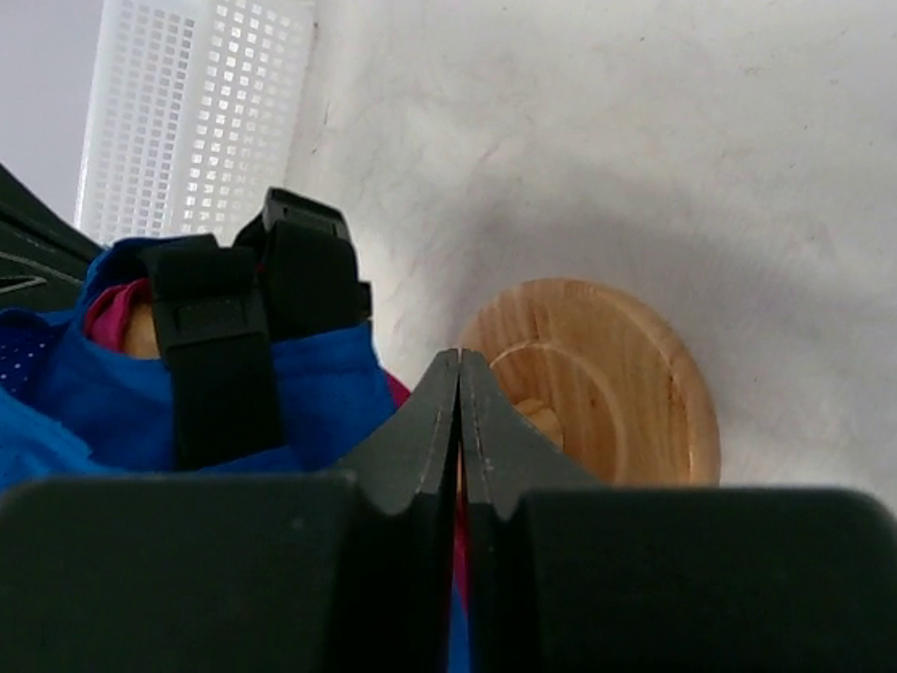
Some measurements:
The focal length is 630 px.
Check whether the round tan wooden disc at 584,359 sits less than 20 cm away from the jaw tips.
yep
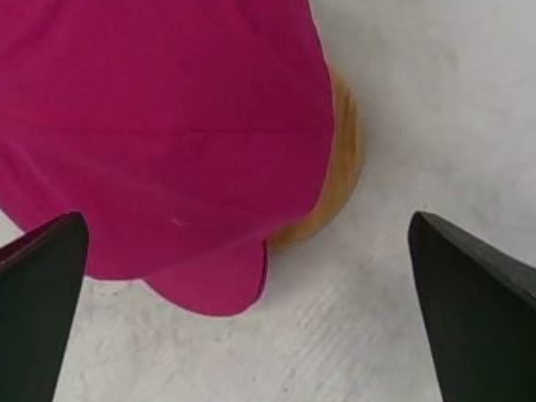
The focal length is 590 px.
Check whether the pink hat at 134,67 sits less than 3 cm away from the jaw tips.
nope
